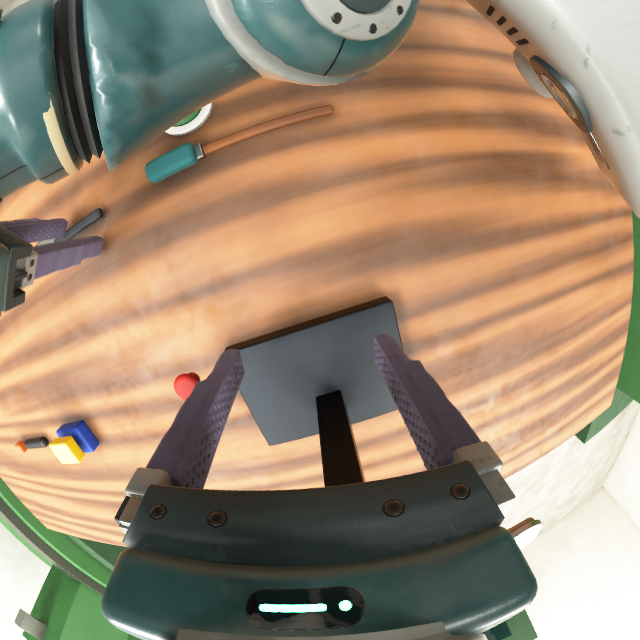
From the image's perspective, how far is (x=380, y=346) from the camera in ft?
0.490

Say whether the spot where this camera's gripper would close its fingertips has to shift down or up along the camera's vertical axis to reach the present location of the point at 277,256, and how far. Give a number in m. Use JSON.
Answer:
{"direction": "up", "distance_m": 0.072}

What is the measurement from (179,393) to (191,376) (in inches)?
0.50

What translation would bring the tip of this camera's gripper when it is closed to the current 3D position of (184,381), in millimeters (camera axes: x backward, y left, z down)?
(36, 62, 11)

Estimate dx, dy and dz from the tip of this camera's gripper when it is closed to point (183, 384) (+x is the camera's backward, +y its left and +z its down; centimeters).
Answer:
(3.5, 6.3, 1.2)

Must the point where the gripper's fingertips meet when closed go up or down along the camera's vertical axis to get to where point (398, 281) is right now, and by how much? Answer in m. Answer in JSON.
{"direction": "up", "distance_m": 0.054}

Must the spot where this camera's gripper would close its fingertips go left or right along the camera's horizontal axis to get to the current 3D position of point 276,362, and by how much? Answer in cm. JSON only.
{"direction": "left", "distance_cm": 2.9}

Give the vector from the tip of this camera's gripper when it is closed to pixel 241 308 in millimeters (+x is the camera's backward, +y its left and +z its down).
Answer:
(-69, 60, -31)

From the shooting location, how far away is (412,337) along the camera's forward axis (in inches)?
10.07

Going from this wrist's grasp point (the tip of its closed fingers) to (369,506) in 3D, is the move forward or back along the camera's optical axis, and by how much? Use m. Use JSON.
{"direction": "back", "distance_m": 0.118}

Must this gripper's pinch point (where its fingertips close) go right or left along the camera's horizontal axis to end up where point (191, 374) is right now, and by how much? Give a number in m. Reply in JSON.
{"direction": "left", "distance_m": 0.062}

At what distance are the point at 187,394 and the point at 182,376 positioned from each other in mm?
10

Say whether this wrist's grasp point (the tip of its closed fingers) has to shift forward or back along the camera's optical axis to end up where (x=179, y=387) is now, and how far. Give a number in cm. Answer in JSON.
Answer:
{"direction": "back", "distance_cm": 3.5}

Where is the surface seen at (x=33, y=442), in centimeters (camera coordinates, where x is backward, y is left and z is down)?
(-26.0, 46.6, 19.9)

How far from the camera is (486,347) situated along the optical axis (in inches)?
10.49

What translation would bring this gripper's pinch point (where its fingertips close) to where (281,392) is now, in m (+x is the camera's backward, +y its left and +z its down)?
(-0.077, 0.027, 0.043)

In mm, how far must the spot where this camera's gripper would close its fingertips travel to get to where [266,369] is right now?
82

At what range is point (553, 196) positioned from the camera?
217 mm

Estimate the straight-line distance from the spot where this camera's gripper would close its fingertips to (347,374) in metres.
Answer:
0.086
